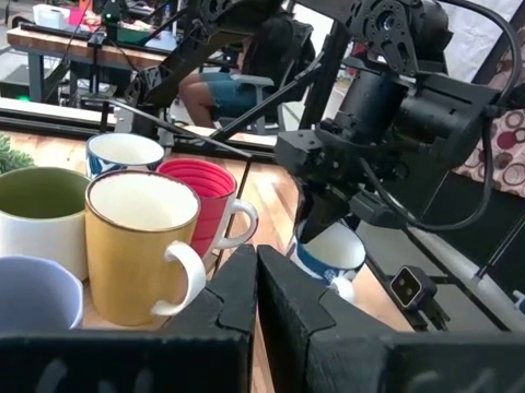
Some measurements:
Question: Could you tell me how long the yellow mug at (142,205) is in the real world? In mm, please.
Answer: 137 millimeters

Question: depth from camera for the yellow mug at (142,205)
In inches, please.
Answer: 12.2 inches

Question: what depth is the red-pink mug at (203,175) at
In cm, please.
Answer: 39.8 centimeters

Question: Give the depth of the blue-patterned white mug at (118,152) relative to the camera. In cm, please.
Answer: 39.2 centimeters

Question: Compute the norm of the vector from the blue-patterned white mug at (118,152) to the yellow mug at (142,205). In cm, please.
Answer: 11.0 centimeters

